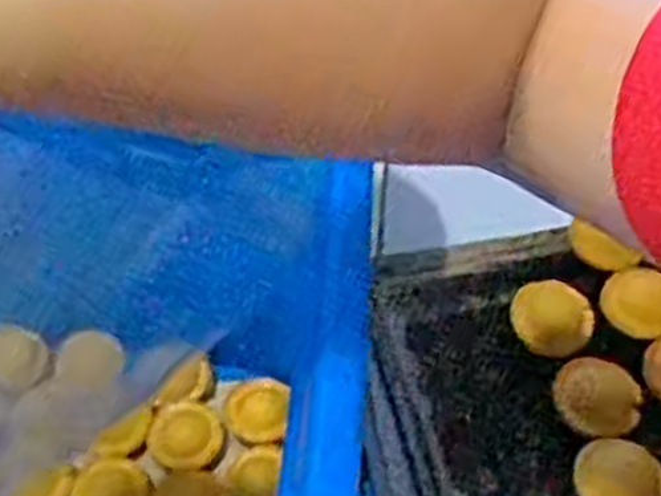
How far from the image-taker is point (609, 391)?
77.7cm

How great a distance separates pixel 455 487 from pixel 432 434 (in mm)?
43

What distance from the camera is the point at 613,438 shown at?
2.483 feet

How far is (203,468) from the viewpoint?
93.1cm

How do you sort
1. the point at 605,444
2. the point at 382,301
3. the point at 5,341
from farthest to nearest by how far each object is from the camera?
the point at 5,341
the point at 382,301
the point at 605,444

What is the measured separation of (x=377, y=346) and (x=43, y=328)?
328 mm

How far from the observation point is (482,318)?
0.821m

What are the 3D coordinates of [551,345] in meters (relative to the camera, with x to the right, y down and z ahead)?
(0.170, 0.075, 0.798)

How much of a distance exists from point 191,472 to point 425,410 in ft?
0.759

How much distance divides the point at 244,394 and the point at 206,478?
86 mm

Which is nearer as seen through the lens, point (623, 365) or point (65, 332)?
point (623, 365)

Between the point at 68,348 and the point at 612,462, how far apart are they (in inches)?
19.33

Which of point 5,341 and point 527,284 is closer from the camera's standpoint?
point 527,284

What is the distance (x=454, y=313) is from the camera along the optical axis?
0.822 meters

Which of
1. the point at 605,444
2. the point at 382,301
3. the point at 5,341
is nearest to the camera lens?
the point at 605,444

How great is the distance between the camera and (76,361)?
96.3 cm

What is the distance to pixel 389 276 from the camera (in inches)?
32.67

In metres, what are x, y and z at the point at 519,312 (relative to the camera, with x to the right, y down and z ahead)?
(0.146, 0.050, 0.801)

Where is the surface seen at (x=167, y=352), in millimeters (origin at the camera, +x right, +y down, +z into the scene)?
(-148, 94, 966)

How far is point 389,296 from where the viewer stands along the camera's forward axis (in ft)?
2.704

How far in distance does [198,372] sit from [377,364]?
21.3 centimetres

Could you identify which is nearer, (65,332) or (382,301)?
(382,301)

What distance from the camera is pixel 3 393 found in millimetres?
954
